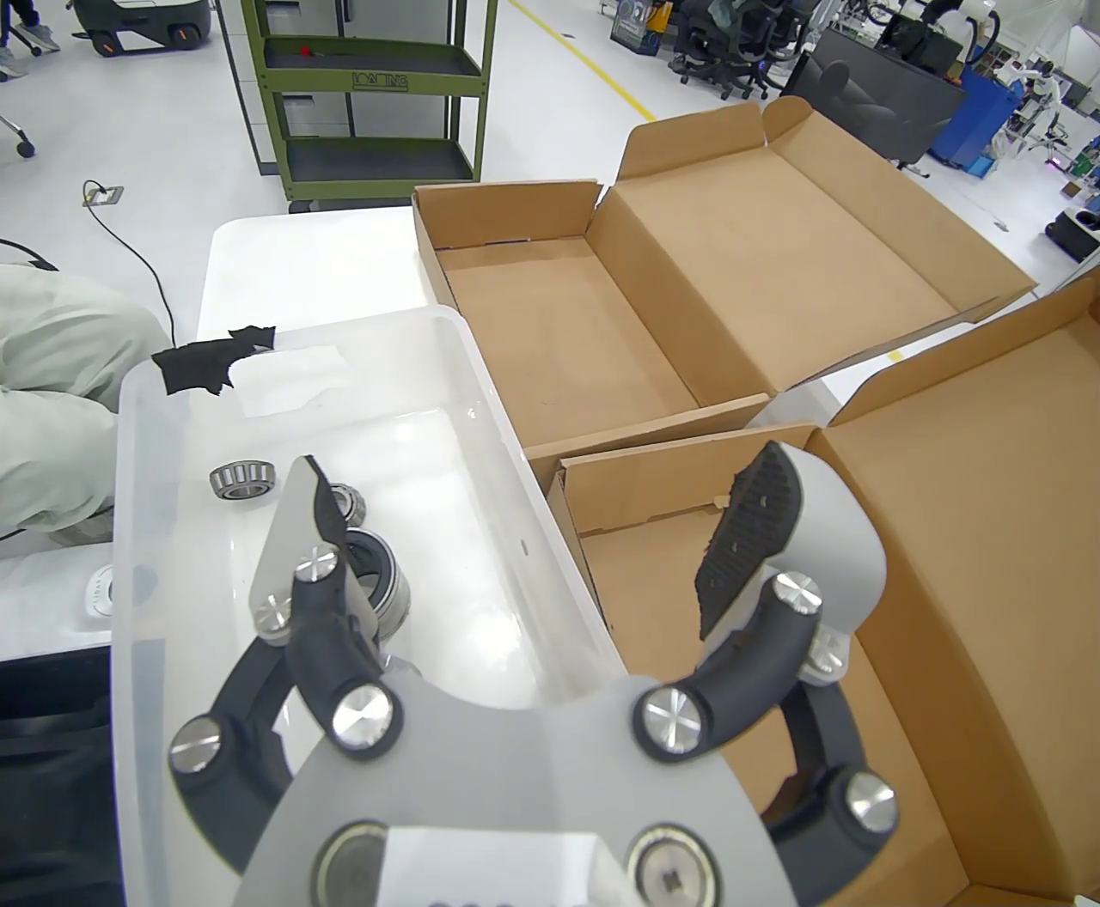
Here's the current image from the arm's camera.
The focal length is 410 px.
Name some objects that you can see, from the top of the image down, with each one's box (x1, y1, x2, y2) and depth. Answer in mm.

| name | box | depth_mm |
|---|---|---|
| black office chair | [681, 0, 783, 100] | 2911 |
| black office chair | [758, 0, 821, 90] | 2751 |
| green metal cart | [241, 0, 497, 213] | 1303 |
| open cardboard box | [413, 97, 1034, 489] | 383 |
| white plastic bin | [113, 306, 623, 907] | 335 |
| black tape | [151, 326, 276, 395] | 235 |
| metal roller bearing | [209, 460, 276, 501] | 260 |
| metal roller bearing | [331, 483, 366, 528] | 280 |
| metal roller bearing | [346, 529, 411, 642] | 216 |

